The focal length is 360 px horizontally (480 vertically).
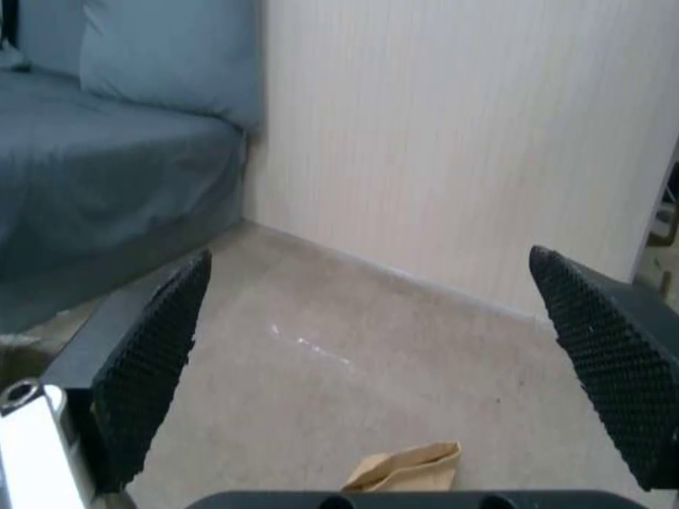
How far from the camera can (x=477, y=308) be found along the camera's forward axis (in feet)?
3.546

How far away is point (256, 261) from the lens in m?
1.126

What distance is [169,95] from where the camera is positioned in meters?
1.130

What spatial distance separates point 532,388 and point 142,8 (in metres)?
1.343

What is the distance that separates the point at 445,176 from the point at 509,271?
11.05 inches

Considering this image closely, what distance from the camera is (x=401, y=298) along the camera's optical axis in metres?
1.066

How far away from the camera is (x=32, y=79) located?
123.7 centimetres

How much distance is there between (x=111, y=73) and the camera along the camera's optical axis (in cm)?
116.0

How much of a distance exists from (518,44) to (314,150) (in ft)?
2.036

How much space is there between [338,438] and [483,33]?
0.820 metres

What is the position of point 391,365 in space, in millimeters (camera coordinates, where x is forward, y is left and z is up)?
(824, -118, -188)

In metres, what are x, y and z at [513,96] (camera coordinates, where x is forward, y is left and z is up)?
(0.943, -0.453, 0.308)

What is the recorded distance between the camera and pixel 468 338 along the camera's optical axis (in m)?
0.951

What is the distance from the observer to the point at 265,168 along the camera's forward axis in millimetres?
1283

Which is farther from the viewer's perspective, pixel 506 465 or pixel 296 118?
pixel 296 118

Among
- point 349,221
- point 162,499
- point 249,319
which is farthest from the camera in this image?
point 349,221

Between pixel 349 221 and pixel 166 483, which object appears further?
pixel 349 221

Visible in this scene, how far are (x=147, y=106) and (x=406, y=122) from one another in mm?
815

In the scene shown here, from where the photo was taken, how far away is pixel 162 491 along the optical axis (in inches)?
20.66

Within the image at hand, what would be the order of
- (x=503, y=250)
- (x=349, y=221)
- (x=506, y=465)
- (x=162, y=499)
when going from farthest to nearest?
(x=349, y=221) → (x=503, y=250) → (x=506, y=465) → (x=162, y=499)

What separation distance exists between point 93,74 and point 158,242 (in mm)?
560

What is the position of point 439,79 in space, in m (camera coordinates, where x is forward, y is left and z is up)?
(0.999, -0.275, 0.361)
